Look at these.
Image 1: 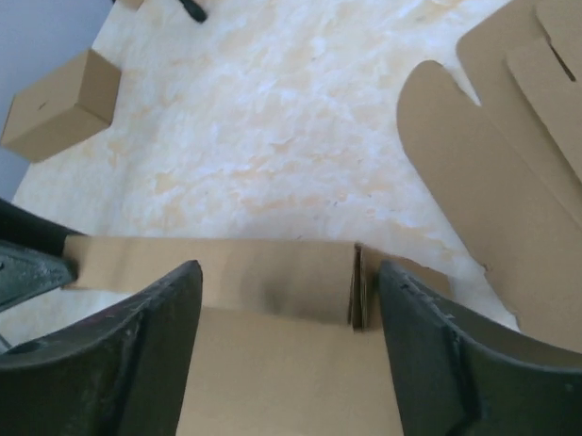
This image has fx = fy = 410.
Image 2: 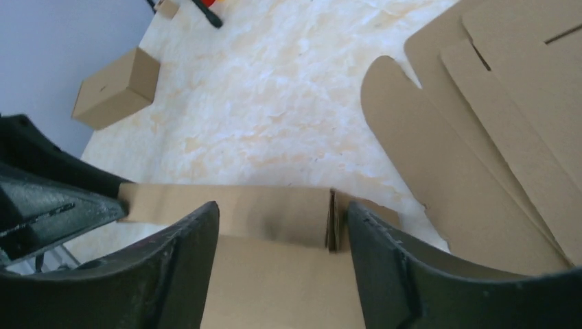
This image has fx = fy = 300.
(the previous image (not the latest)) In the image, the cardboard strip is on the right.
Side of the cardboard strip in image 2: right.
